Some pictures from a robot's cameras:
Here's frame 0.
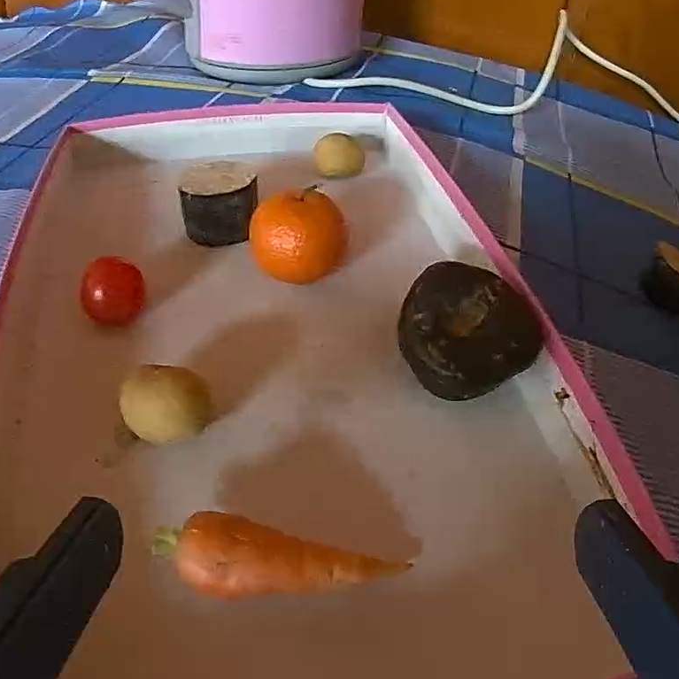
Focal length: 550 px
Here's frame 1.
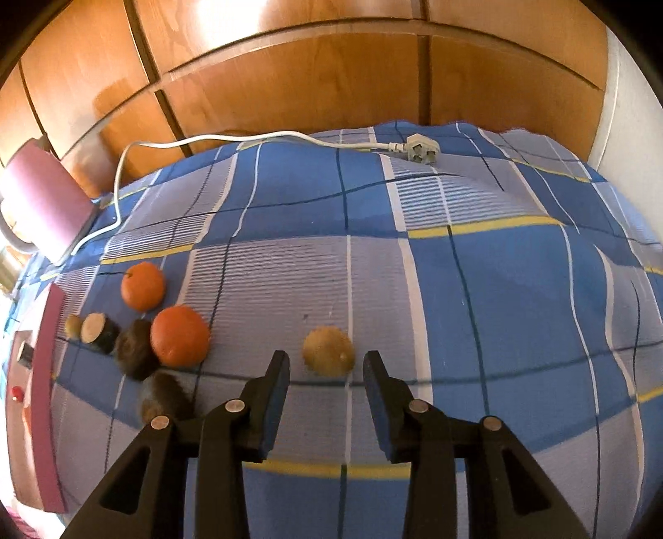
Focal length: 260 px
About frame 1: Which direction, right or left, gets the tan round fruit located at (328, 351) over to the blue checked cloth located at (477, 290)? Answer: Right.
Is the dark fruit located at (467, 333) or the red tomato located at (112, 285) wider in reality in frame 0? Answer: The dark fruit.
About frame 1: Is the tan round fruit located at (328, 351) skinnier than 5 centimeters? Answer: Yes.
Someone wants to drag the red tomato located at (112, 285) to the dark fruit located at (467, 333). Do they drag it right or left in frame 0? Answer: Right.
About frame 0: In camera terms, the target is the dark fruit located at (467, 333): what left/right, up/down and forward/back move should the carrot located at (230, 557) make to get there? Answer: 6.6 centimeters right, 5.4 centimeters up and 5.3 centimeters forward.
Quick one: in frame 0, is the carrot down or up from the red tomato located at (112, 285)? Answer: Down.
